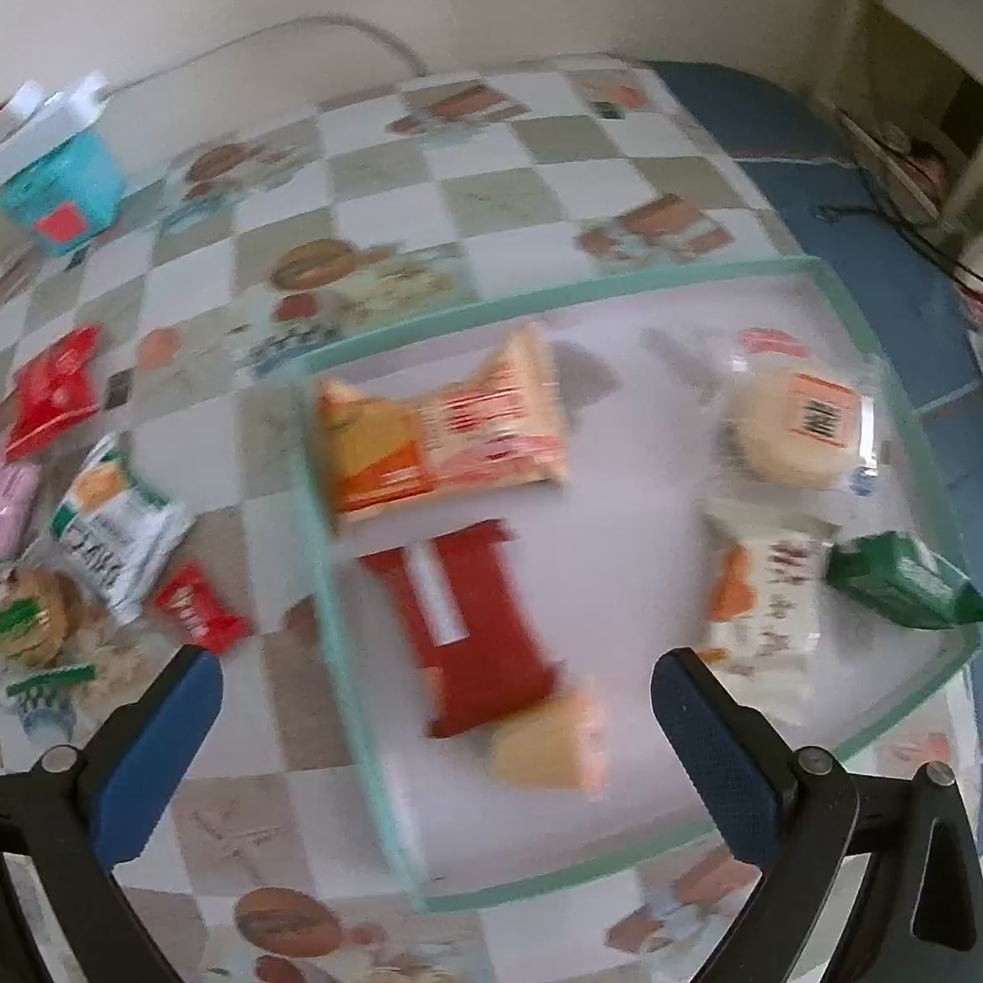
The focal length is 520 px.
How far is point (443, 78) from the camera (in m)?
0.314
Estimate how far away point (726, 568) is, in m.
0.177
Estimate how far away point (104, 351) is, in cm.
27.1
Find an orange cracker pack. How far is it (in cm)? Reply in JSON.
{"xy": [491, 430], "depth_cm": 18.5}
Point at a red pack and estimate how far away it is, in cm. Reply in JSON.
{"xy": [55, 395], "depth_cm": 22.2}
